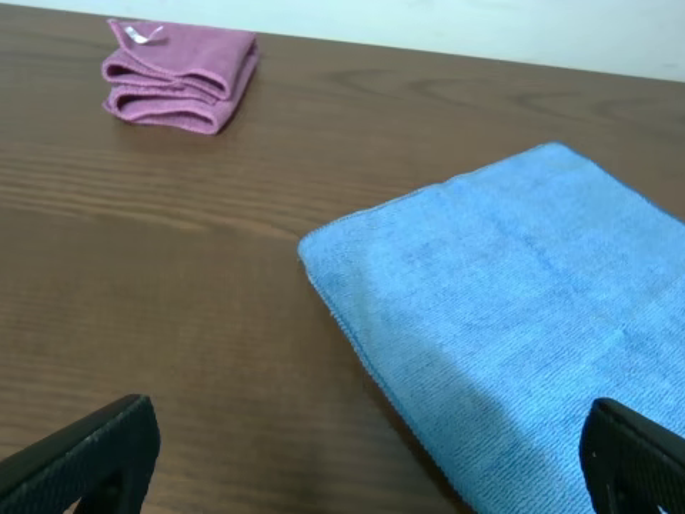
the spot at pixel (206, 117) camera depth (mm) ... 398
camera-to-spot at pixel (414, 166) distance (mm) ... 391
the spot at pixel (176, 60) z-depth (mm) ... 392
